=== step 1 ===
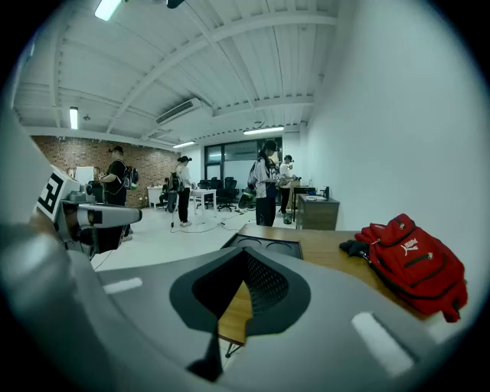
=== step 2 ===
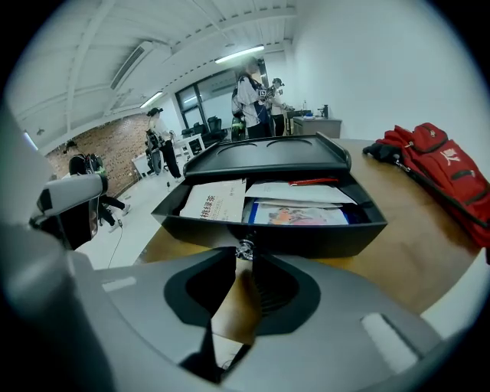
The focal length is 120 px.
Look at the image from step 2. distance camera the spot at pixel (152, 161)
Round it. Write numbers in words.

one hundred seventy-four centimetres

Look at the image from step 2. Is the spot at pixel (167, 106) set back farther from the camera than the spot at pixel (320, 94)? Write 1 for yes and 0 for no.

1

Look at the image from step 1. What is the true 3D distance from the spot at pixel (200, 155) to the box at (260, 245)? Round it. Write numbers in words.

five hundred twelve centimetres

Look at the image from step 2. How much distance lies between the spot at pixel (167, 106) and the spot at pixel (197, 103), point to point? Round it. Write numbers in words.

one hundred thirty-four centimetres

